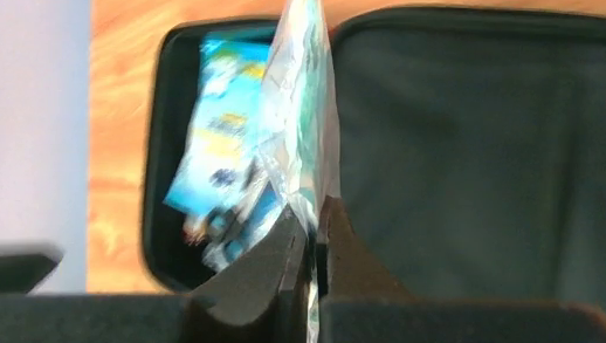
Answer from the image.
<question>Can you tell me which is farther away, pixel [186, 215] or pixel [523, 146]?</question>
<answer>Pixel [186, 215]</answer>
<question>Report the depth value at pixel [227, 107].</question>
<answer>0.488 m</answer>
<question>does pixel [410, 8] sit closer to the lens than pixel [66, 176] does
True or false?</question>
<answer>True</answer>
<question>How far is pixel [475, 110] from me, looking through this camera?</question>
<answer>0.305 m</answer>
<question>Depth estimate for pixel [449, 169], please.</question>
<answer>0.315 m</answer>
<question>If you measured straight from pixel [523, 146] to pixel [66, 176] with a ruler, what would you get?</question>
<answer>0.763 m</answer>
